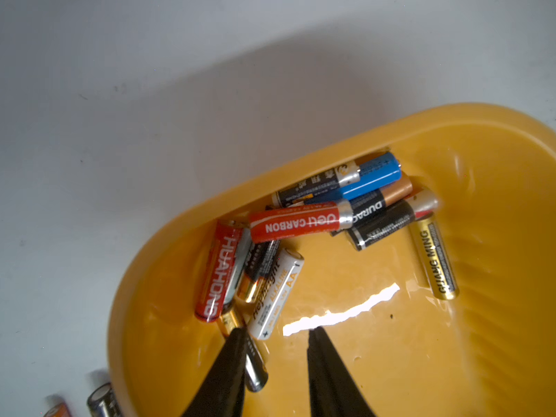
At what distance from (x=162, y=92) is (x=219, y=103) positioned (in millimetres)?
30

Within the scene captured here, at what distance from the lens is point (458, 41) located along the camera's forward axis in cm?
12.1

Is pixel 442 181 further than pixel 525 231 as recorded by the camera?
Yes

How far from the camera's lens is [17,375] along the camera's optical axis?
0.14m

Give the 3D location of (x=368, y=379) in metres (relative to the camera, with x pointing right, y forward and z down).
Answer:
(0.057, 0.150, 0.102)

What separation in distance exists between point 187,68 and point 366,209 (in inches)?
4.45

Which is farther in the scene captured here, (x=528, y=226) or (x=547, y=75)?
(x=547, y=75)

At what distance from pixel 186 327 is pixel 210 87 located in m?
0.11

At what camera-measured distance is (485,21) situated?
12.0cm

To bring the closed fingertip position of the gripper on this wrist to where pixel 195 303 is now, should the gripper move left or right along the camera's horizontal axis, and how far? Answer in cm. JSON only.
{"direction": "left", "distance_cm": 4.2}

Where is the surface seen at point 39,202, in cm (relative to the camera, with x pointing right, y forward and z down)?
(-13.1, 12.9, -0.3)

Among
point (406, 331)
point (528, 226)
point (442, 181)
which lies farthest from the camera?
point (406, 331)

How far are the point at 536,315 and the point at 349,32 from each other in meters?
0.15

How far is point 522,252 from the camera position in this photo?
0.10 metres

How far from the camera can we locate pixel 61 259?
0.440 ft

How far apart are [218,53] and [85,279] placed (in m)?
0.14

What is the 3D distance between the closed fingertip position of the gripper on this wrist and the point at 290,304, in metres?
0.04

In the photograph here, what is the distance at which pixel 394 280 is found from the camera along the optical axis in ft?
0.46

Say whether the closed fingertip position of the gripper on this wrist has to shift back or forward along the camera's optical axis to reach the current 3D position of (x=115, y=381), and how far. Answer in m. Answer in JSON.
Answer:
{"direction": "back", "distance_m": 0.020}

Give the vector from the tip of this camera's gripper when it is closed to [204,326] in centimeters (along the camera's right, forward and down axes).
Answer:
(-3.9, 2.6, 0.8)

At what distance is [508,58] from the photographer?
4.84 inches

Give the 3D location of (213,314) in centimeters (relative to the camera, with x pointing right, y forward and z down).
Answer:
(-3.2, 11.7, 4.9)

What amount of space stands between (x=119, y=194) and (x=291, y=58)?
11.6 cm

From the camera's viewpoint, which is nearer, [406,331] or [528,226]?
[528,226]

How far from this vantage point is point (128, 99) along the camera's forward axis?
122 millimetres

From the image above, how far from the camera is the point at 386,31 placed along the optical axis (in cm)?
11.9

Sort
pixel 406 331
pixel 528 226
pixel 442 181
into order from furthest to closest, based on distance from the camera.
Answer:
1. pixel 406 331
2. pixel 442 181
3. pixel 528 226
